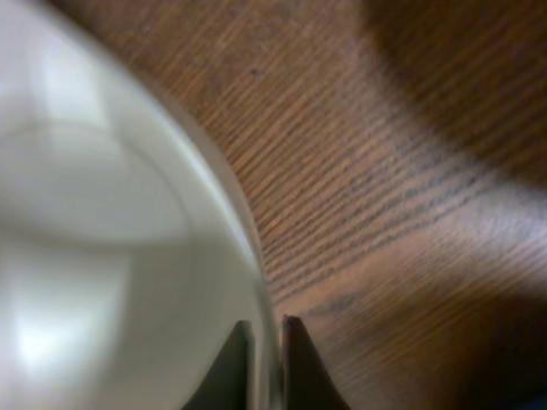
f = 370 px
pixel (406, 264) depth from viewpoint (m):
0.134
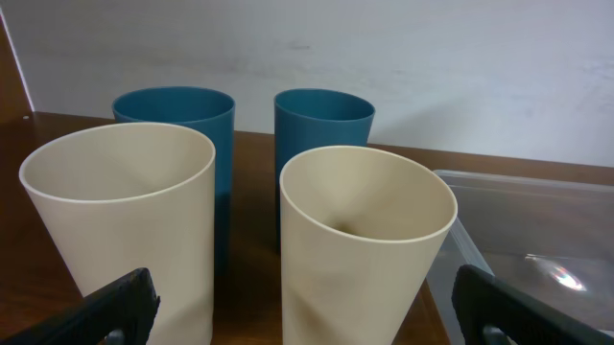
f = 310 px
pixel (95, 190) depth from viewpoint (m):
0.194
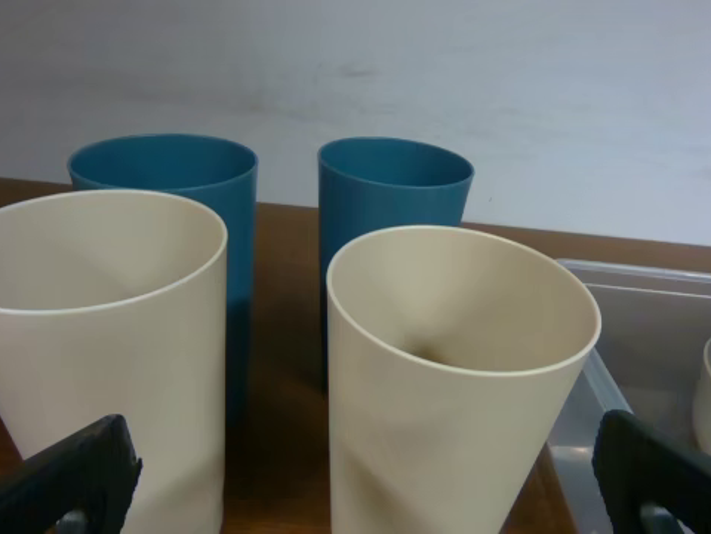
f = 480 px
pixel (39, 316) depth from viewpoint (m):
0.135
